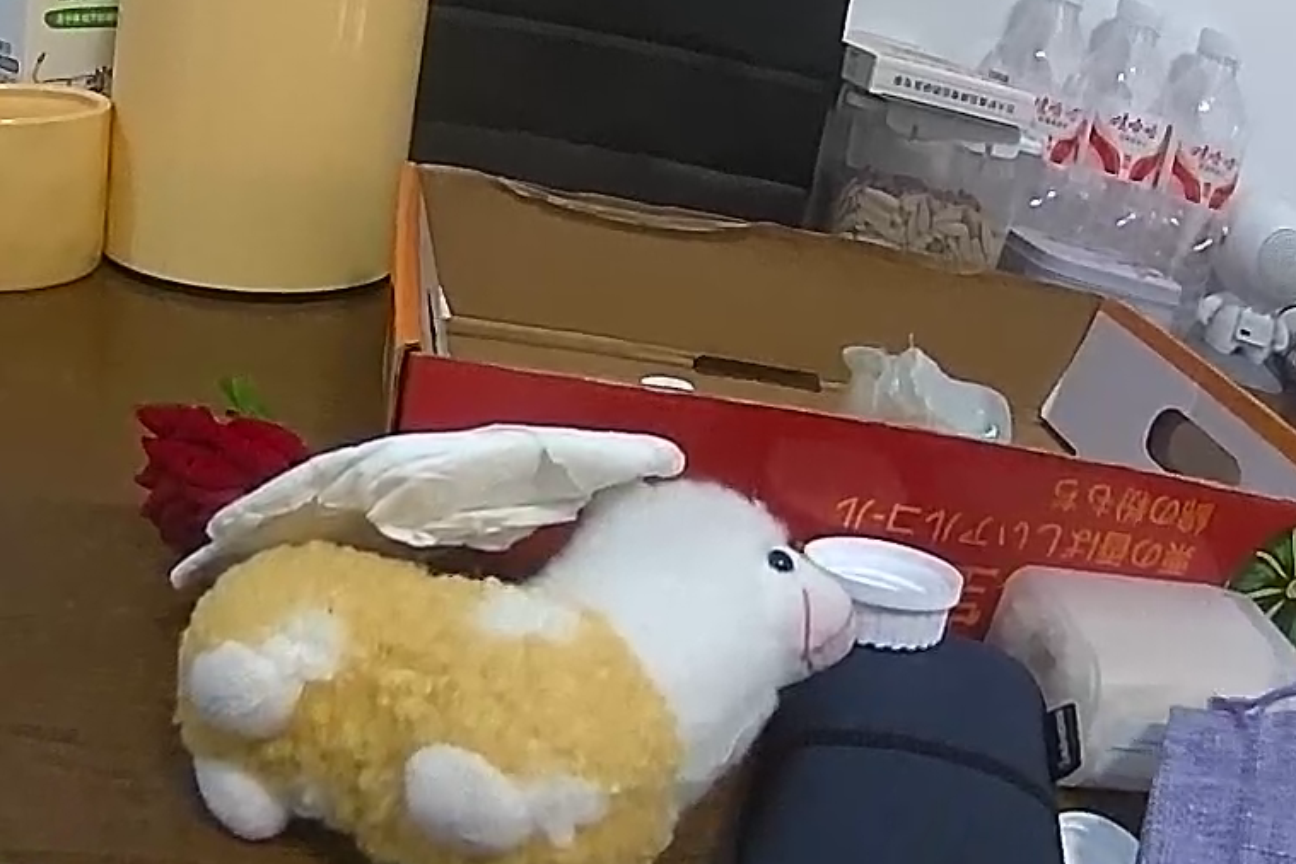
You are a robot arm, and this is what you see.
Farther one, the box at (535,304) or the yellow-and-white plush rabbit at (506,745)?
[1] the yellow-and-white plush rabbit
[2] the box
[2]
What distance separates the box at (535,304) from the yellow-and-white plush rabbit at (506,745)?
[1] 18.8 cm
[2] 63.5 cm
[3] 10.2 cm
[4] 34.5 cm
[4]
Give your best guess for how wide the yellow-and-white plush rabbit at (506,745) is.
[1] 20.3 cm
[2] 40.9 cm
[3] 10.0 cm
[3]
